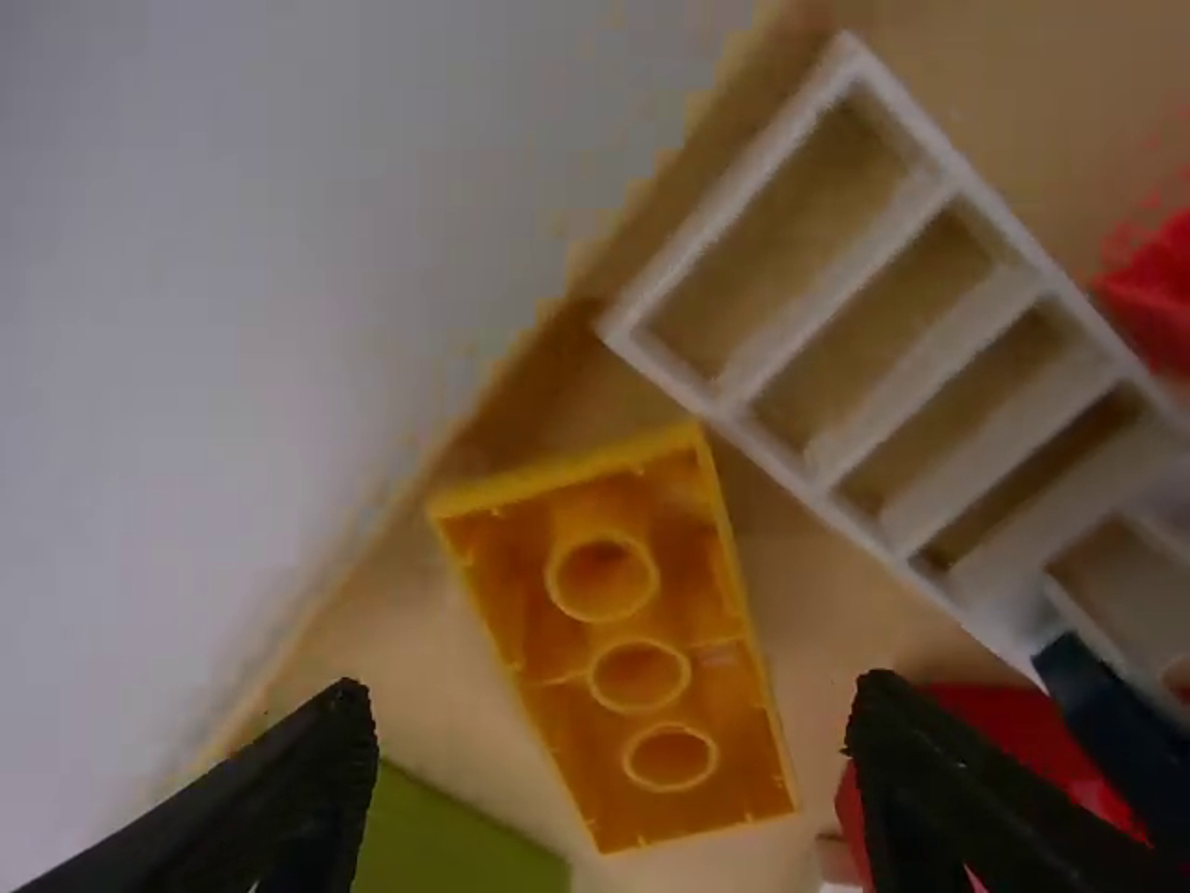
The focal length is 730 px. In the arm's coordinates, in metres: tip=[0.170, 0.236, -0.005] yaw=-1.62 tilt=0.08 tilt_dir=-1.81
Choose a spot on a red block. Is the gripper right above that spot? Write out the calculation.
Red block: pixel (1034, 732)
Going straight down, the gripper lands at: (613, 702)
Error right in the image ≈ 0.073 m
Error up in the image ≈ -0.026 m
Image right, in the arm's axes = (cos(yaw), sin(yaw)) = (cos(-1.62), sin(-1.62)) = (-0.049, -0.999)
Image up, in the arm's axes = (-sin(yaw), cos(yaw)) = (0.999, -0.049)
Move = error right × image right + error up × image up = 0.073 × (-0.049, -0.999) + (-0.026) × (0.999, -0.049) = (-0.030, -0.072) m
Target = tip + move = (0.170, 0.236) + (-0.030, -0.072) = (0.140, 0.164) m
Length of the move = √((-0.030)² + (-0.072)²) = 0.078 m
Lined up (within 0.02 m)? 0.078 ≥ 0.02, so no
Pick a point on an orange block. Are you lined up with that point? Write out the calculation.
Orange block: pixel (655, 642)
Going straight down, the gripper lands at: (613, 702)
Error right in the image ≈ 0.006 m
Error up in the image ≈ 0.008 m
Image right, in the arm's axes = (cos(yaw), sin(yaw)) = (cos(-1.62), sin(-1.62)) = (-0.049, -0.999)
Image up, in the arm's axes = (-sin(yaw), cos(yaw)) = (0.999, -0.049)
Move = error right × image right + error up × image up = 0.006 × (-0.049, -0.999) + 0.008 × (0.999, -0.049) = (0.008, -0.006) m
Target = tip + move = (0.170, 0.236) + (0.008, -0.006) = (0.178, 0.230) m
Length of the move = √(0.008² + (-0.006)²) = 0.010 m
Lined up (within 0.02 m)? 0.010 < 0.02, so yes
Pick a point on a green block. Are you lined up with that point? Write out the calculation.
Green block: pixel (449, 839)
Going straight down, the gripper lands at: (613, 702)
Error right in the image ≈ -0.030 m
Error up in the image ≈ -0.052 m
Image right, in the arm's axes = (cos(yaw), sin(yaw)) = (cos(-1.62), sin(-1.62)) = (-0.049, -0.999)
Image up, in the arm's axes = (-sin(yaw), cos(yaw)) = (0.999, -0.049)
Move = error right × image right + error up × image up = -0.030 × (-0.049, -0.999) + (-0.052) × (0.999, -0.049) = (-0.050, 0.033) m
Target = tip + move = (0.170, 0.236) + (-0.050, 0.033) = (0.120, 0.269) m
Length of the move = √((-0.050)² + 0.033²) = 0.060 m
Lined up (within 0.02 m)? 0.060 ≥ 0.02, so no
